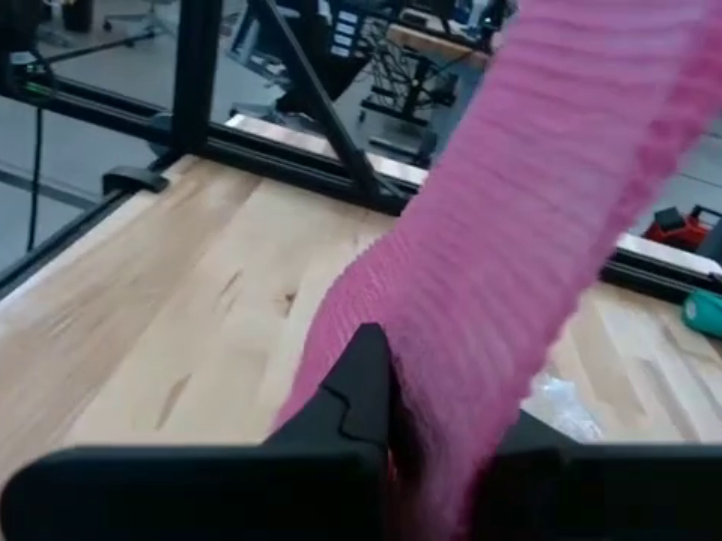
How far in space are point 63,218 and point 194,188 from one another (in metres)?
1.45

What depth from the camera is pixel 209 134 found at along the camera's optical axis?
0.59 m

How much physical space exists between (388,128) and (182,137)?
2.98 meters

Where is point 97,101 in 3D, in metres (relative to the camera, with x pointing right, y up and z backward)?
(-0.341, 0.218, -0.601)

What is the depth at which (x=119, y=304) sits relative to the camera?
34.1cm

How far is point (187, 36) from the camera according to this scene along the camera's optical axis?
0.50 m

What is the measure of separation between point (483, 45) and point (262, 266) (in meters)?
1.84

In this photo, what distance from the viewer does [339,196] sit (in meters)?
0.58

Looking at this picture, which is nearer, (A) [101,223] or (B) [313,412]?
(B) [313,412]

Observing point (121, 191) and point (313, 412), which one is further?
point (121, 191)

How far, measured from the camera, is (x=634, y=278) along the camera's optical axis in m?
0.59

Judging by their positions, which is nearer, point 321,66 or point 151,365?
point 151,365

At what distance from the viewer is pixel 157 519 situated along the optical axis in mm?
33

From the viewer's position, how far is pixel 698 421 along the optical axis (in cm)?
42.2

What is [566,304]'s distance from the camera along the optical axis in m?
0.07

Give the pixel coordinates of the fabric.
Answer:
(519, 226)

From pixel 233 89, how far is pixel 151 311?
124.28 inches

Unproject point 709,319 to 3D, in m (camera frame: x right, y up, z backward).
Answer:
(0.384, -0.054, -0.548)
